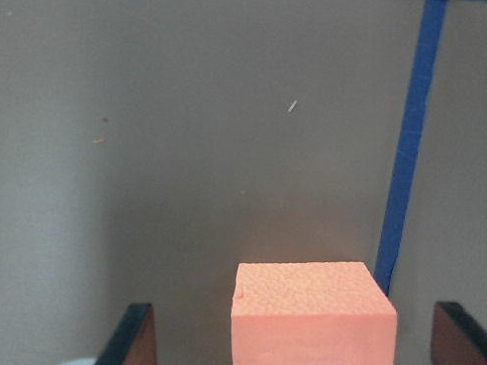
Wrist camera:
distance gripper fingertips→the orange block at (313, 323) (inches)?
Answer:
0.3 inches.
